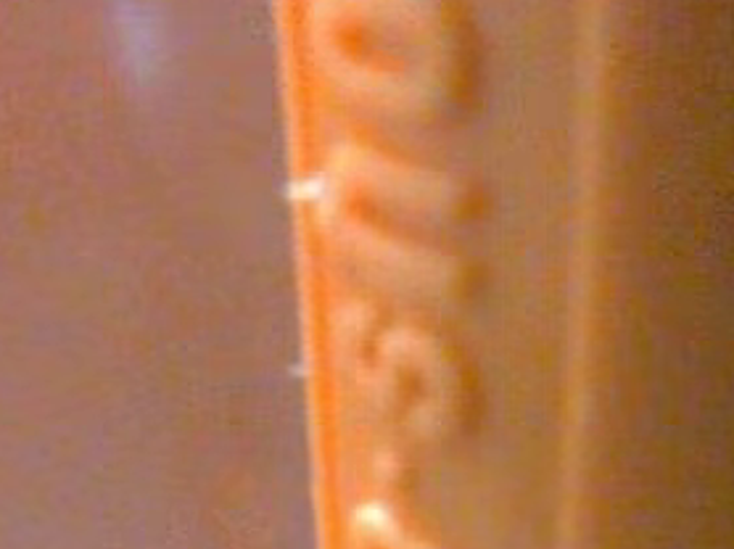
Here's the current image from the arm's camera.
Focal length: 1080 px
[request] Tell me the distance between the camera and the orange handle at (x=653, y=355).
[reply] 5.3 cm
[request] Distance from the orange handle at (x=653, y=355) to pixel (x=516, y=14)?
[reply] 1.8 cm
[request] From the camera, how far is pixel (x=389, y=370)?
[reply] 6.1 cm
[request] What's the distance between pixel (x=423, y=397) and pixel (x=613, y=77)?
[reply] 2.1 cm
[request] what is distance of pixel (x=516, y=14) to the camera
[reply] 5.2 cm
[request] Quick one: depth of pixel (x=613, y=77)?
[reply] 5.0 cm
